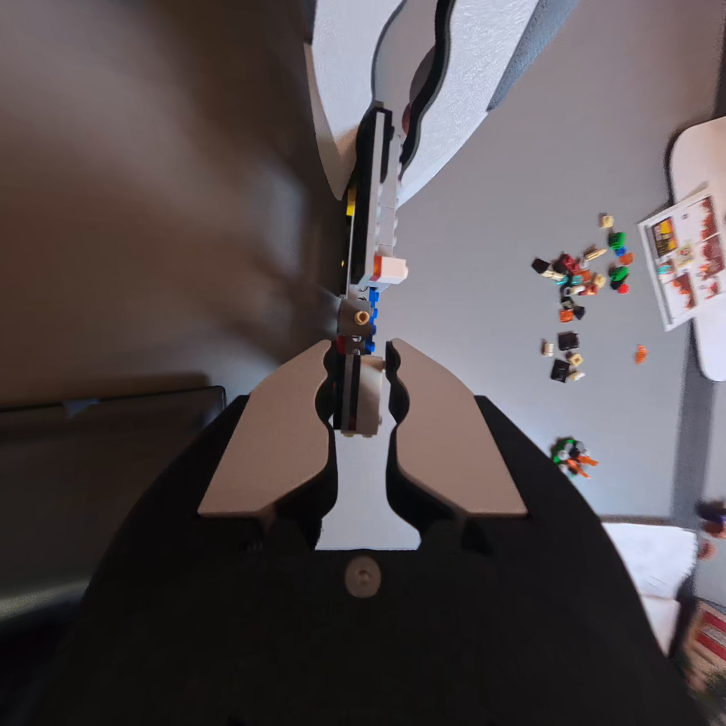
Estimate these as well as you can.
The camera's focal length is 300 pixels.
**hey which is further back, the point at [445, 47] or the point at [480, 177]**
The point at [480, 177]

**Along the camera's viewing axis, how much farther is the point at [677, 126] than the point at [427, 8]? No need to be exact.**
0.06 m

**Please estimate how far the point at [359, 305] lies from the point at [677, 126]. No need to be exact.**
0.33 m

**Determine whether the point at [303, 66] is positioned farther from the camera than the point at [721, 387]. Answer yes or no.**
No

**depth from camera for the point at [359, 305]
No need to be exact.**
0.13 m

